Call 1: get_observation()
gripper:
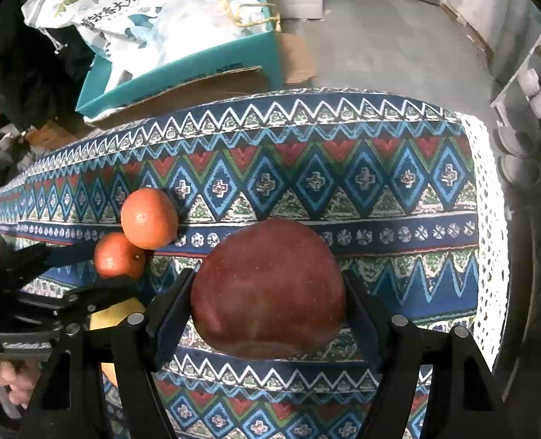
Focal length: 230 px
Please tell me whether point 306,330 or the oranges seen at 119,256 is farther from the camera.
The oranges seen at 119,256 is the farther one.
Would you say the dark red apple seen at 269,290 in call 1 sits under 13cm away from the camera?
yes
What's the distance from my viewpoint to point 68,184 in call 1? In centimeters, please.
About 20.5cm from the camera.
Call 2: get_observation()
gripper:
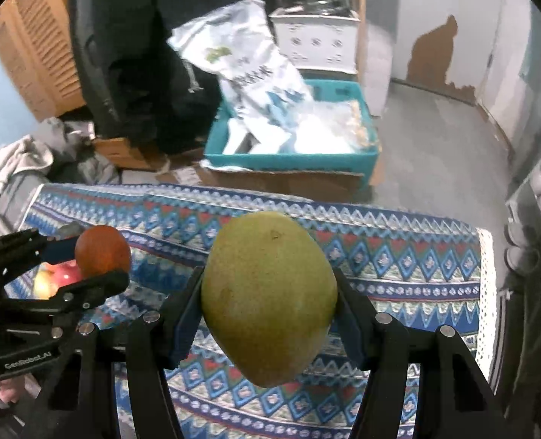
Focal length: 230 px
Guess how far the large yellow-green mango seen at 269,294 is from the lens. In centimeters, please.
Approximately 7.7cm.
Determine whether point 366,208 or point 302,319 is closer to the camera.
That's point 302,319.
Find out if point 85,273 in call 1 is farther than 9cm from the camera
yes
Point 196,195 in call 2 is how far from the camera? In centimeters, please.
About 36.2cm.
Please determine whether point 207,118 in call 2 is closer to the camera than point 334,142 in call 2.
no
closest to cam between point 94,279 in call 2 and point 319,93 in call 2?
Point 94,279 in call 2, by the look of it.
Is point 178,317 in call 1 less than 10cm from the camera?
yes
